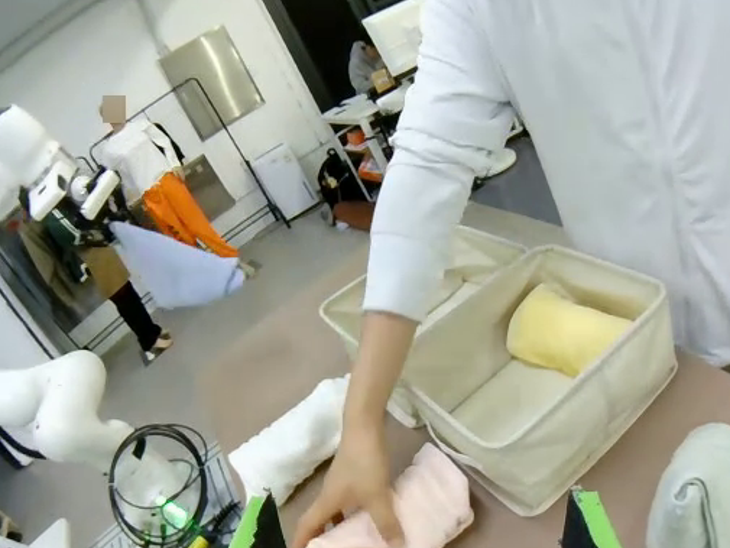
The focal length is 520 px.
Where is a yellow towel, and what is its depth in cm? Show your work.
Pixel: (561, 334)
Endpoints: (551, 368), (577, 305)
Apparent size = sqrt((577 - 551)**2 + (368 - 305)**2) = 68 px
Actual size ~ 8.8 cm
Distance from the camera = focal length * actual size / apparent size = 520 * 8.8 / 68 = 67.3 cm
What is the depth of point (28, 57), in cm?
284.6
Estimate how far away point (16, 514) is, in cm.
286.3
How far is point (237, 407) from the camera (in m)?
0.954
